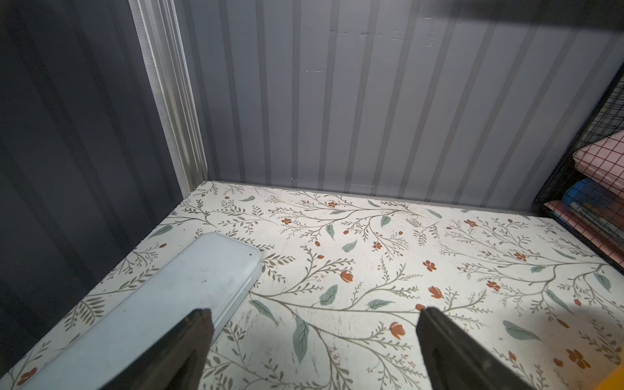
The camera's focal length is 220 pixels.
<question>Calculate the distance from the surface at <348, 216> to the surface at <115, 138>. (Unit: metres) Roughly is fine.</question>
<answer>0.36 metres</answer>
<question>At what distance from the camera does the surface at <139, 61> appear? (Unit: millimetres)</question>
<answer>328 millimetres</answer>
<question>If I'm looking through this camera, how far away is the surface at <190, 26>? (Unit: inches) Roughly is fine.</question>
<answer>14 inches</answer>
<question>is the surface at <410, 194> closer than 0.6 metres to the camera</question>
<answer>yes</answer>
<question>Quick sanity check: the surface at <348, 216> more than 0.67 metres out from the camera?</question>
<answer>no</answer>
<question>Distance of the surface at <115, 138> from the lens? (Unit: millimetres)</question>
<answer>301 millimetres</answer>
